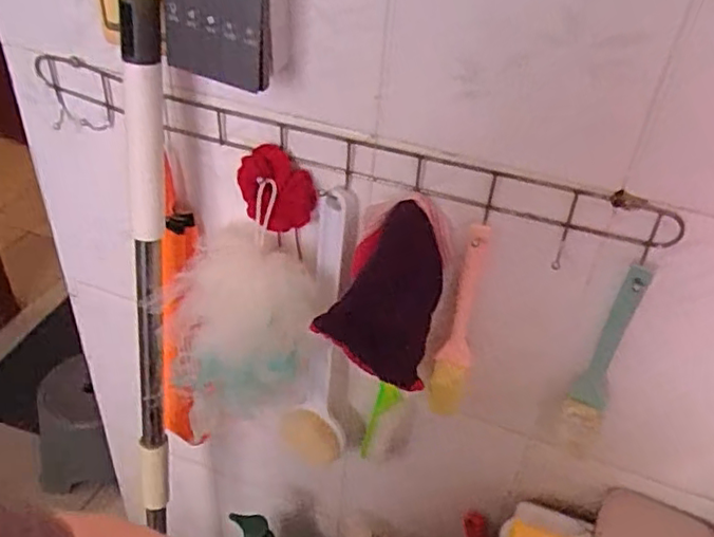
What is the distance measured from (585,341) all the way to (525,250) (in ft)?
0.355

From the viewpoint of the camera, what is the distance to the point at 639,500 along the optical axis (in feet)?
2.193

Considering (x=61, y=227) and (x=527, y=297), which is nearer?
(x=527, y=297)

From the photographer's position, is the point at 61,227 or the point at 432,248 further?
the point at 61,227

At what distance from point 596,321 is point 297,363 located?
28.7 centimetres

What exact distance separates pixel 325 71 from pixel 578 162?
20.8cm

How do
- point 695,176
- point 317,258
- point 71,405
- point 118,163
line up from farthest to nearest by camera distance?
point 71,405 → point 118,163 → point 317,258 → point 695,176

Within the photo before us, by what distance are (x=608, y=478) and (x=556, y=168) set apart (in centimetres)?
35.4

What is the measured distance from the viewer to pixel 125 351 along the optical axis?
89.7cm

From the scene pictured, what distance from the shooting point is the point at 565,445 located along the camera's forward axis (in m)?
0.658

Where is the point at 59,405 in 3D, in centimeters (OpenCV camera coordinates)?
(-64.7, 29.8, 144.7)

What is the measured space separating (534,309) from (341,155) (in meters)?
0.218

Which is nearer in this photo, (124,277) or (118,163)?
(118,163)

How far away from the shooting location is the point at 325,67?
527 mm

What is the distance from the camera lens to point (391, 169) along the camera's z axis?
1.845ft

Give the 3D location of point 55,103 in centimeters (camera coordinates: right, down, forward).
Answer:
(-30.4, -16.7, 67.2)

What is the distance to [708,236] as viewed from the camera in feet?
1.619

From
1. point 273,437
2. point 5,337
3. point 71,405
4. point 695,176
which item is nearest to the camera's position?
point 695,176

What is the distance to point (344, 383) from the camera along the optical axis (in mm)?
707

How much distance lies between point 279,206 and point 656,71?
325 millimetres

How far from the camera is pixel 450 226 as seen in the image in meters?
0.569

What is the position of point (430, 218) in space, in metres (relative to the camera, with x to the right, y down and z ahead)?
(0.063, -0.043, 0.567)

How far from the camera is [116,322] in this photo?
2.824ft
